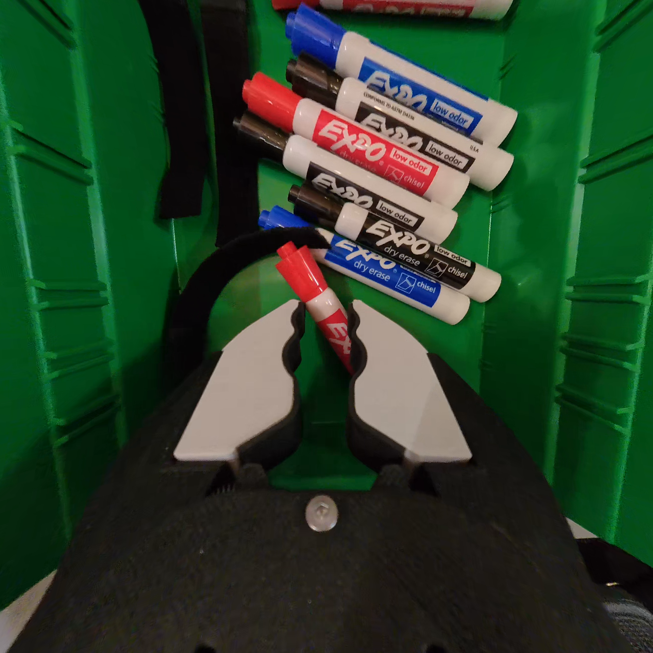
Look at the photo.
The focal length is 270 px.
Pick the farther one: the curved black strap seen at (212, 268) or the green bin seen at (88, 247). curved black strap
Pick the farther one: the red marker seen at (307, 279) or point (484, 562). red marker seen at (307, 279)
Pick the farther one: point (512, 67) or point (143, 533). point (512, 67)
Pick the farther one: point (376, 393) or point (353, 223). point (353, 223)
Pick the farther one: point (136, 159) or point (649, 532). point (136, 159)
